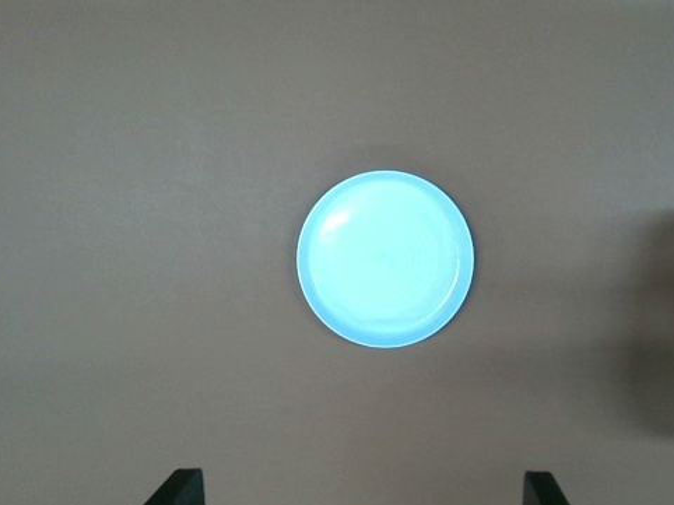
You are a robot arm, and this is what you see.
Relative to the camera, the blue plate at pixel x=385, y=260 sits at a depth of 58.3 centimeters.
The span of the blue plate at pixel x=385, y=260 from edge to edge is 18.7 centimeters.
